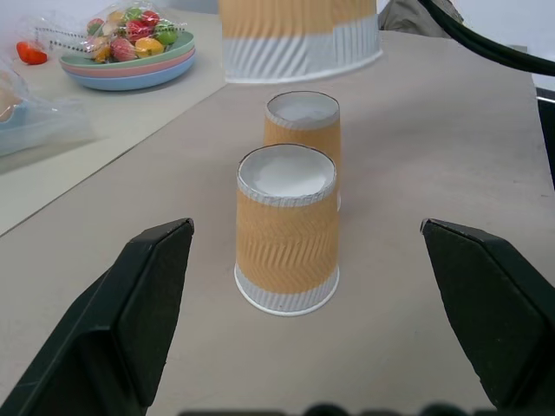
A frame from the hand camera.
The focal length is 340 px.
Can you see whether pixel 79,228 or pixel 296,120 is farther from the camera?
pixel 79,228
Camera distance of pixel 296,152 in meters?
0.185 m
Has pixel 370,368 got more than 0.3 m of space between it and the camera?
no
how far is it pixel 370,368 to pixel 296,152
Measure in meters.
0.121 m
